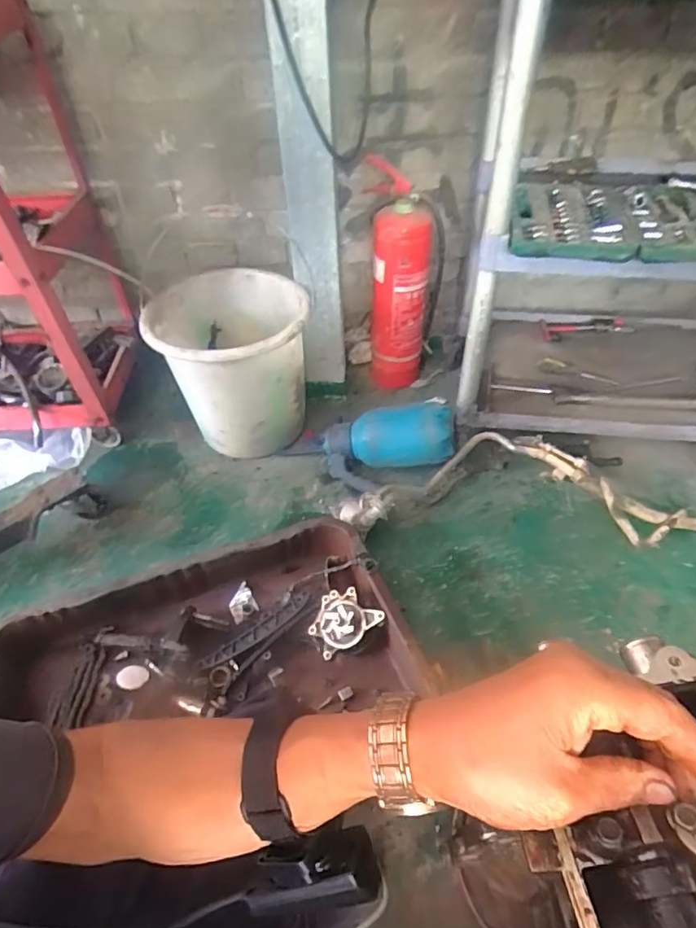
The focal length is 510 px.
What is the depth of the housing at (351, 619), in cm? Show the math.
Endpoints: (324, 660), (382, 610)
True span ~ 12.2 cm
Apparent span = sqrt((382 - 324)**2 + (660 - 610)**2) = 77 px
Distance from the camera = focal length * true span / apparent span = 510 * 12.2 / 77 = 80.8 cm
